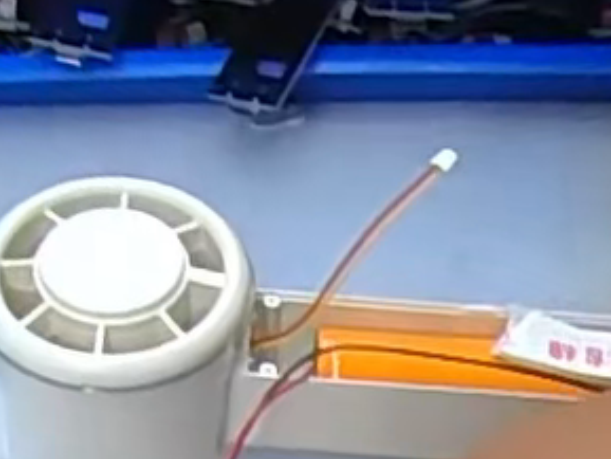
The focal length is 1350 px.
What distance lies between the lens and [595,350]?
0.959 feet

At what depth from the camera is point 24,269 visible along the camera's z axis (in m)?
0.280

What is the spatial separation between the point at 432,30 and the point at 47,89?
0.109 m

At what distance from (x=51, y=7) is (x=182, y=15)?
1.66 inches

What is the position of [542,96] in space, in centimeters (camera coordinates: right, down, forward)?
(6.8, -3.8, 39.4)

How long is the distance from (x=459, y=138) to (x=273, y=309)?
113mm

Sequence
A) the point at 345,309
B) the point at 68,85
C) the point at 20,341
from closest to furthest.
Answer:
the point at 20,341, the point at 345,309, the point at 68,85

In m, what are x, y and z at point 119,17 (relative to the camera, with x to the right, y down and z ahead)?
(-0.056, -0.063, 0.403)

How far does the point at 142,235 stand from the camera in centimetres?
28.4

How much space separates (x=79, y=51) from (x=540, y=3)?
0.129m

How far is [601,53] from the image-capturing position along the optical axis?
37.4cm

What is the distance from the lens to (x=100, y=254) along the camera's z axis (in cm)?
27.8

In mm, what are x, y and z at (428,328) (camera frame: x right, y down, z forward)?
(27, 22, 302)

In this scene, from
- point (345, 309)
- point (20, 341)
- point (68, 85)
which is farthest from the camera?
point (68, 85)

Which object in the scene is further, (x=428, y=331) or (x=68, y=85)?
(x=68, y=85)

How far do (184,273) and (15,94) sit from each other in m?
0.131

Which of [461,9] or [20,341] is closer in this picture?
[20,341]

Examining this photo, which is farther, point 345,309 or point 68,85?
point 68,85

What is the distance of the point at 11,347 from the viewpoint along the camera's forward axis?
265 millimetres

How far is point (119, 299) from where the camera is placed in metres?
0.269

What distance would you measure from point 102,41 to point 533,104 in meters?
0.125

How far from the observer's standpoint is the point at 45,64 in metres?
0.375

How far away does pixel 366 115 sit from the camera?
393mm
